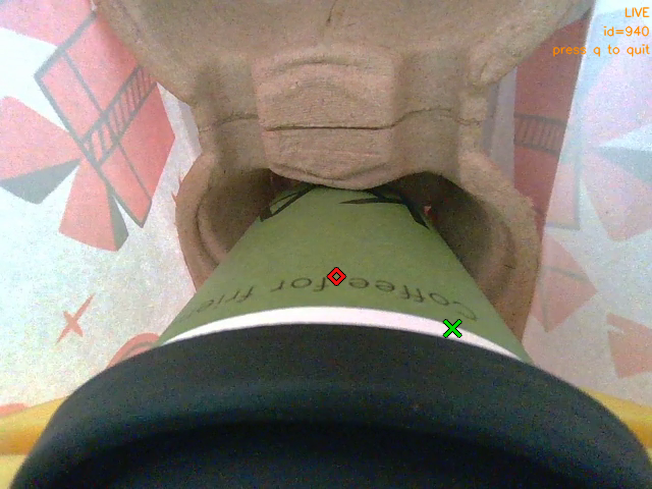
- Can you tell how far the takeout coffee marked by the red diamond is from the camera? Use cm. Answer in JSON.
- {"result_cm": 7.3}
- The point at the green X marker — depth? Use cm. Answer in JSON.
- {"result_cm": 6.4}
